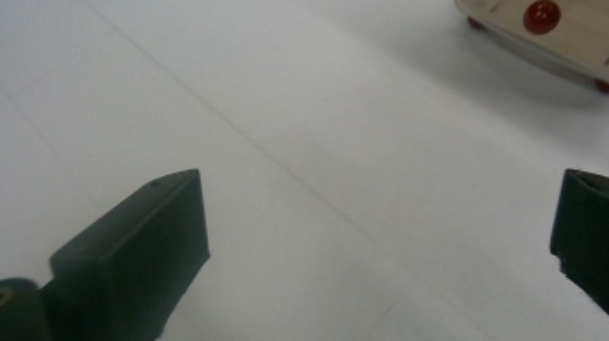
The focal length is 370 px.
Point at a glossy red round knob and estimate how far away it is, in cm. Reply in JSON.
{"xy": [542, 14], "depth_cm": 19.1}
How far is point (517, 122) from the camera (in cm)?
22.7
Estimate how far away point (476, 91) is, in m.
0.24
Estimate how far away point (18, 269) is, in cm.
20.9
